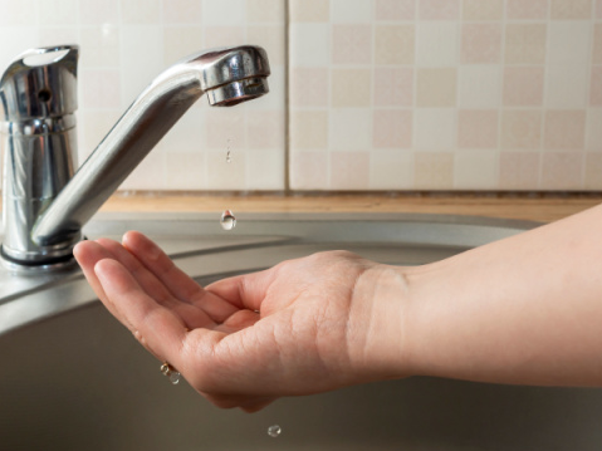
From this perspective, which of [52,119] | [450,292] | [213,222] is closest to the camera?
[450,292]

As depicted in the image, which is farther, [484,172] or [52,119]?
[484,172]

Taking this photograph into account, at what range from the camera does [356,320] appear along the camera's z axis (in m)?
0.51

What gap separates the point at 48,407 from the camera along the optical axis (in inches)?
26.1

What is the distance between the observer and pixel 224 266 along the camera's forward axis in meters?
0.80

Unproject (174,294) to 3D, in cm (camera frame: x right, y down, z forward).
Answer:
(-10, 5, 62)

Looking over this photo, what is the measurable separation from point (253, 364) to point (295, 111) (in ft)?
1.87

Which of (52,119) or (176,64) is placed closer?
(176,64)

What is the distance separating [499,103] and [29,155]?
58 cm

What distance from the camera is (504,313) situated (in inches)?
17.5

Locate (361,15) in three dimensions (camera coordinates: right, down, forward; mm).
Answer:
(75, -260, 991)

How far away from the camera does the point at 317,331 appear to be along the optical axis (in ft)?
1.65

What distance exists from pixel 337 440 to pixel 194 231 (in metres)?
0.29

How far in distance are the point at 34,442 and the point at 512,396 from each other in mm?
423

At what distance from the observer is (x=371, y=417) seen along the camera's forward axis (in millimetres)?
765

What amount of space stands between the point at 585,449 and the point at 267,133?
1.74 ft

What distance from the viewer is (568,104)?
1.01 meters

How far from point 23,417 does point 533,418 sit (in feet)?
1.48

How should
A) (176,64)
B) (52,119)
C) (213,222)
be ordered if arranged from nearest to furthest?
(176,64), (52,119), (213,222)

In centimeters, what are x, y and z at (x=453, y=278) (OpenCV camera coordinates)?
(9, 3, 49)

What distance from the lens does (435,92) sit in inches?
39.6

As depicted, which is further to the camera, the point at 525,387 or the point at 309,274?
the point at 525,387

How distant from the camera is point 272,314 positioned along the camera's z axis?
1.75ft
